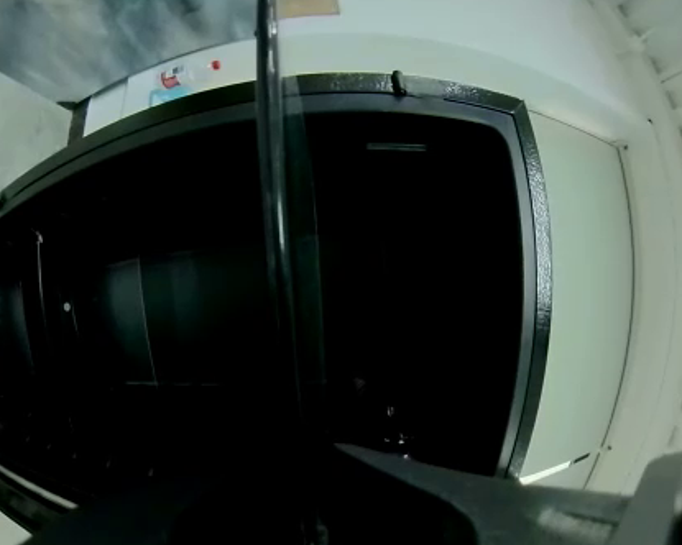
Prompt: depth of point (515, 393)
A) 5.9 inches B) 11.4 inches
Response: A

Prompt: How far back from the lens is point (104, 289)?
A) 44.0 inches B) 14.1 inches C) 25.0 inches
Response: B

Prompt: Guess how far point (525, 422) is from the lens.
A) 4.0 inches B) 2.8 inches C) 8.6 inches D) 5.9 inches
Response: D

